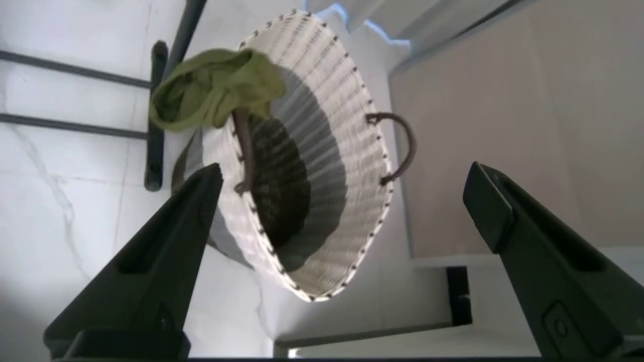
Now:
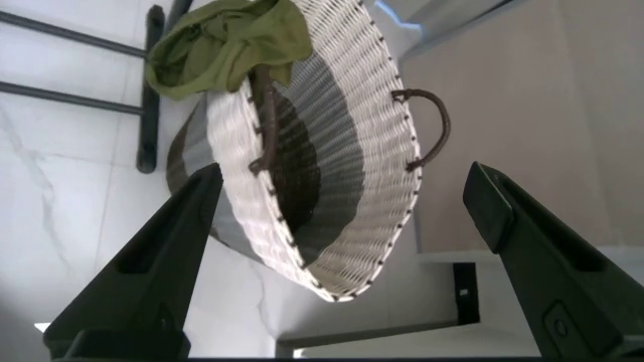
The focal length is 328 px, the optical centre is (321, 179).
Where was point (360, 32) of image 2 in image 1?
[337, 63]
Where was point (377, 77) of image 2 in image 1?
[354, 102]
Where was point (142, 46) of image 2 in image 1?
[148, 78]
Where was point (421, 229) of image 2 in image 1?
[412, 235]
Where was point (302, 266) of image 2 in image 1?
[282, 272]
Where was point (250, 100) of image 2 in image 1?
[234, 133]
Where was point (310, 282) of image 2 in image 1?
[290, 284]
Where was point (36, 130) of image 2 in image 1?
[57, 157]
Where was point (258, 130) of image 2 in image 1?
[241, 158]
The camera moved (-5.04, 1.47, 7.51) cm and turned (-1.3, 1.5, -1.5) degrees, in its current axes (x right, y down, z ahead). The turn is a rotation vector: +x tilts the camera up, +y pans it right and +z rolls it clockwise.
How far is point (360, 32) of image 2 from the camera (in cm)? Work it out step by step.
In image 1: (337, 63)
Lens distortion: small
Corrected for the turn = (337, 63) rotated by (1.3, -1.5, 1.5) degrees = (332, 55)
Shift in x = 332 - 360 = -28 px
Pixels from centre = 332 - 321 = 11 px
Depth = (focal length * move right - pixels from centre * move ahead) / shift = (328 * (-5.04) - 11 * 7.51) / (-28) = (-1653.12 - 82.61) / (-28) = -1735.73 / (-28) = 62.0 cm
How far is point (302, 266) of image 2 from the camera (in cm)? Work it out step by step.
In image 1: (282, 272)
Lens distortion: small
Corrected for the turn = (282, 272) rotated by (1.3, -1.5, 1.5) degrees = (271, 263)
Shift in x = 271 - 302 = -31 px
Pixels from centre = 271 - 321 = -50 px
Depth = (focal length * move right - pixels from centre * move ahead) / shift = (328 * (-5.04) - (-50) * 7.51) / (-31) = (-1653.12 - (-375.5)) / (-31) = -1277.62 / (-31) = 41.2 cm
